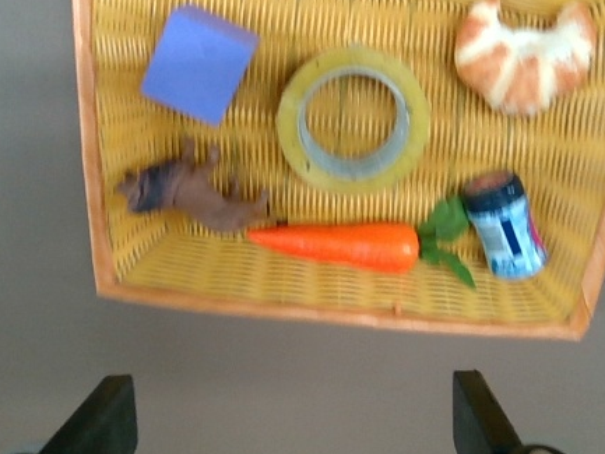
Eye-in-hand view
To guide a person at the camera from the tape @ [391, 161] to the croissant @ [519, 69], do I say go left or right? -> Right.
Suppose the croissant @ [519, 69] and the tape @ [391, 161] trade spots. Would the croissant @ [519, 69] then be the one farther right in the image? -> No.
